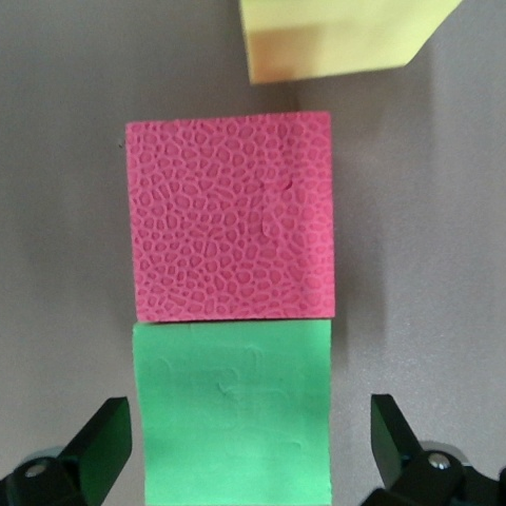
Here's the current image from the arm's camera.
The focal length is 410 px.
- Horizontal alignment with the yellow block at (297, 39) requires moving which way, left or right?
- right
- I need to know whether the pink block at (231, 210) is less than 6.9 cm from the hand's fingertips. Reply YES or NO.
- NO
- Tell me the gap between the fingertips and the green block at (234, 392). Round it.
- around 5 cm
